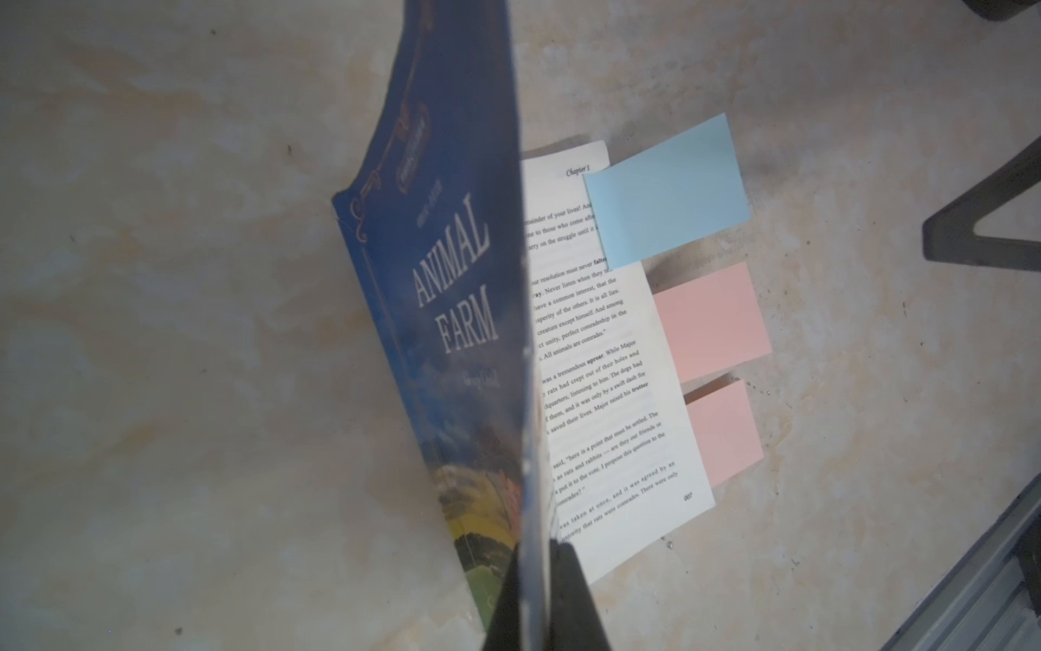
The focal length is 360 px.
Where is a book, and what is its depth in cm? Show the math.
Location: (608, 361)
Edge pixels: (386, 354), (640, 265)
Apparent size = √((640 - 386)² + (354 - 265)²) = 269 px
True size ≈ 14.3 cm
Distance = focal length × true size / apparent size = 360 × 14.3 / 269 = 19.1 cm
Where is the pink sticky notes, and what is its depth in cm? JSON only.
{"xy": [712, 321], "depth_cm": 21.3}
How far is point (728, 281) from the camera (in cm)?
21.1
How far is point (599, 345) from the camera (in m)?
0.201
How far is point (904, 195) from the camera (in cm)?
30.3
